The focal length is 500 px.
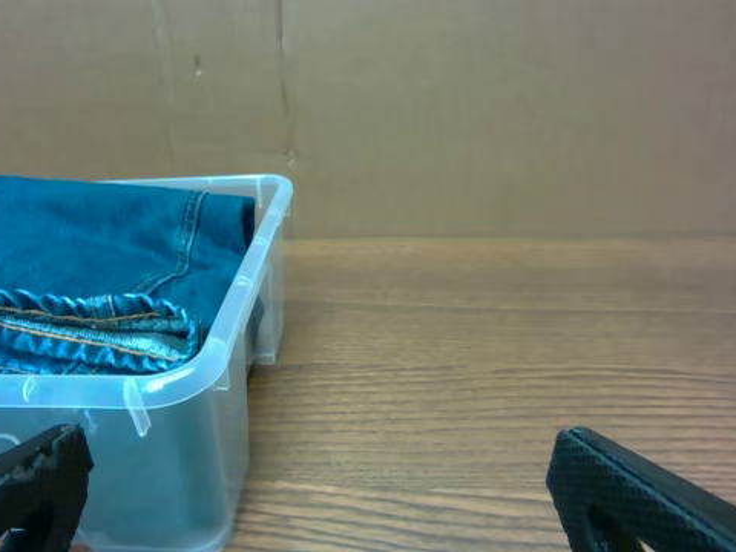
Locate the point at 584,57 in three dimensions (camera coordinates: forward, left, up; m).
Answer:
(0.553, -0.231, 0.234)

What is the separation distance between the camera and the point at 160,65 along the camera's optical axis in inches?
22.18

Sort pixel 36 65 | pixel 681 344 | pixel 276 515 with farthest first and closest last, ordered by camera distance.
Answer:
pixel 36 65 → pixel 681 344 → pixel 276 515

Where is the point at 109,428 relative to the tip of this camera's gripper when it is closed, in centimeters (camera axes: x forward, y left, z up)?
(9.9, 9.6, -2.8)

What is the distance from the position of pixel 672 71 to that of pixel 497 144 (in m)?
0.188

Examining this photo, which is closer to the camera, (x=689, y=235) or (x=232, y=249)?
(x=232, y=249)

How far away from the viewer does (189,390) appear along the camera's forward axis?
0.191 m

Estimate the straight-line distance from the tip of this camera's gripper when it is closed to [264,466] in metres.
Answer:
0.248

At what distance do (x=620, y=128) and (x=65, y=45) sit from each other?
64.9cm

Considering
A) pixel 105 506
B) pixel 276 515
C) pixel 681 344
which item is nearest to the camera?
pixel 105 506

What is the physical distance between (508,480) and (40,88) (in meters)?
0.659

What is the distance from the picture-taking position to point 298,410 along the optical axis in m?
0.365

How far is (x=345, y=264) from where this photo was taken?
1.886 ft

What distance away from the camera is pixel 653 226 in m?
0.630

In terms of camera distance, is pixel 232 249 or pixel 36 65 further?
pixel 36 65

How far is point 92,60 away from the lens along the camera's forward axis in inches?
22.04

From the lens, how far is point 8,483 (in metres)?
0.068

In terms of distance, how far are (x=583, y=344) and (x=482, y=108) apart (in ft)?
0.953

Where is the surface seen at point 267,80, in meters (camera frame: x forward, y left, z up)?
(0.571, 0.118, 0.229)

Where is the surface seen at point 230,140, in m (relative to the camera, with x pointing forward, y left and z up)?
(0.601, 0.170, 0.168)

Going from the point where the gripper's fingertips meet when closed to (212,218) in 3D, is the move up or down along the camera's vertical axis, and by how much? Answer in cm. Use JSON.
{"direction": "up", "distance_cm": 8.3}

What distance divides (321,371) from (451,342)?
0.117m

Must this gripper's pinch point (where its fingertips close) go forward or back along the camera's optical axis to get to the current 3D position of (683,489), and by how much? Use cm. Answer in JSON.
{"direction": "back", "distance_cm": 2.2}

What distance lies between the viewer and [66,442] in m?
0.085

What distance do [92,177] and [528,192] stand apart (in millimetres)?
556

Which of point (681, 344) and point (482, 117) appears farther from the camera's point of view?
point (482, 117)

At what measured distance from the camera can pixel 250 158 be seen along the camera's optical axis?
0.612 meters
